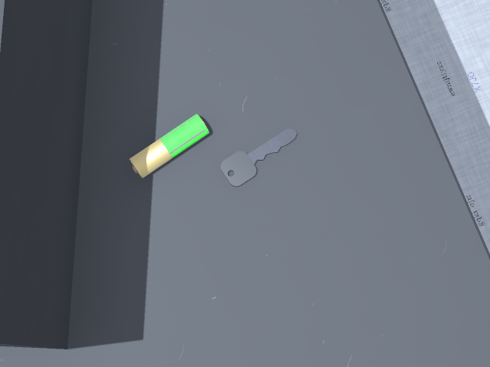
1. Report the depth value at the key near (248, 161). Use inches. Format: JSON
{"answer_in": 26.4}
2. Pixel (48, 255) vs pixel (457, 94): is the first one nearer the camera? Format: JSON
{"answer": true}
3. Work out how far the battery near (169, 146) is from the camera's viewpoint. Use inches. Format: JSON
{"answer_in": 26.1}
4. I'd like to know the distance between the battery near (169, 146) and the key near (248, 161). Use inches. Format: JSON
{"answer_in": 2.0}
5. Could you estimate how far pixel (354, 147) is from the camera, in inches? Format: JSON
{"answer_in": 26.6}
